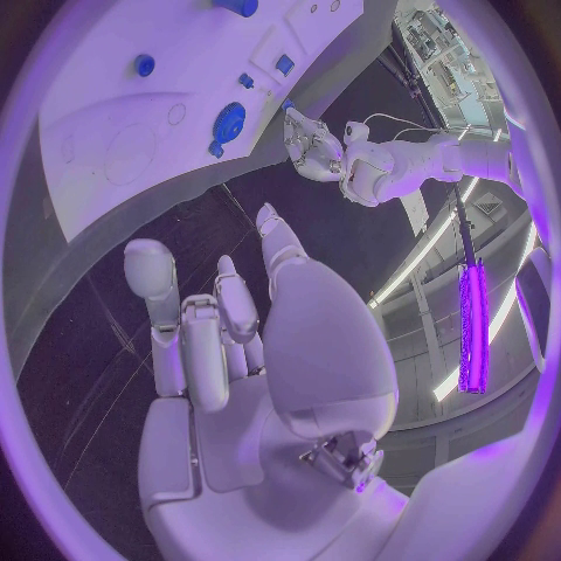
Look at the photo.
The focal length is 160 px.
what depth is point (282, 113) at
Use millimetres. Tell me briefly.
That's 307 mm.
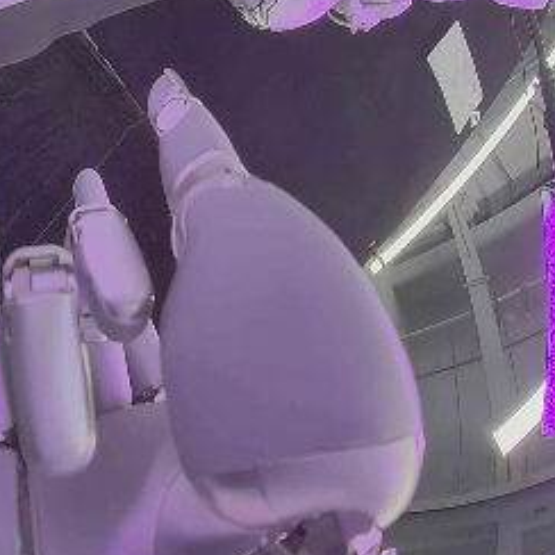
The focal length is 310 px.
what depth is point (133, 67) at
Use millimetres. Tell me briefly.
That's 783 mm.
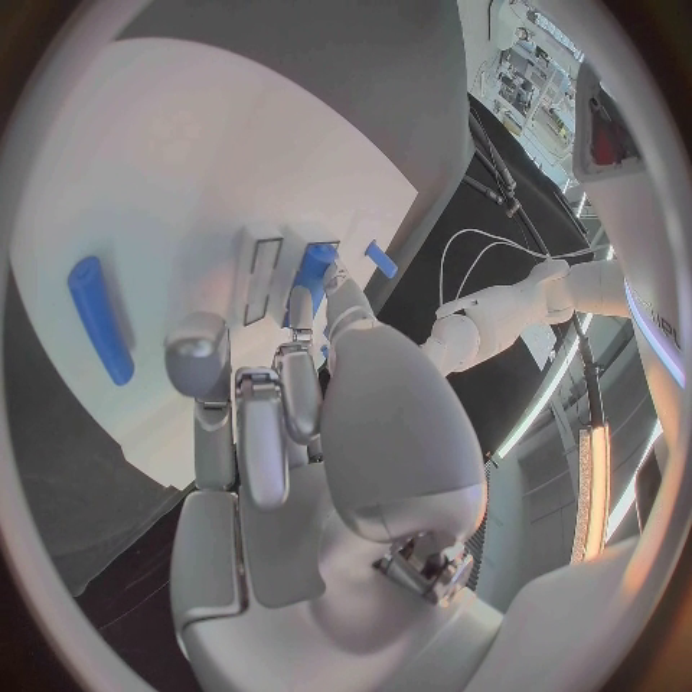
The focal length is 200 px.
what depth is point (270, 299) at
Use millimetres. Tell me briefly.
That's 130 mm.
